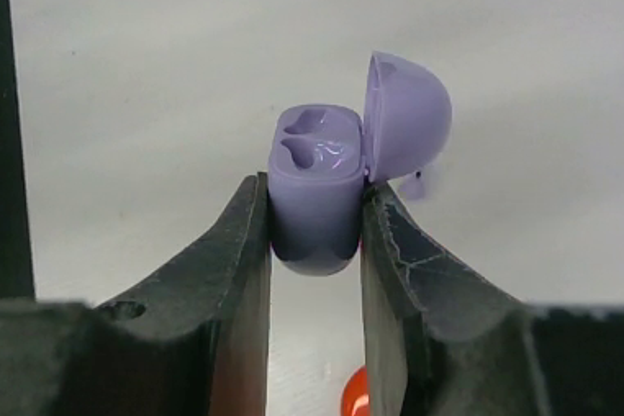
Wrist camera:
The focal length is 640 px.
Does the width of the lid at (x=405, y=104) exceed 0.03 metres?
No.
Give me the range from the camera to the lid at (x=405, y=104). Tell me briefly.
About 0.128 metres.
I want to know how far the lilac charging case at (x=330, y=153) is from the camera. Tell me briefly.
That's 0.135 metres.
